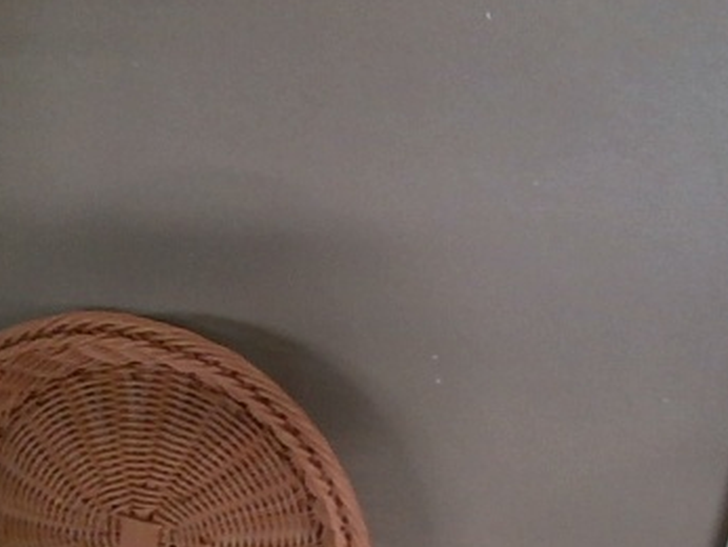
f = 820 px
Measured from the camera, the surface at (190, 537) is 49 centimeters away.
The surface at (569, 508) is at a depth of 47 centimeters.
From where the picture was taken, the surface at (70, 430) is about 49 centimeters away.
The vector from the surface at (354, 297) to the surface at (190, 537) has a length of 18 centimeters.
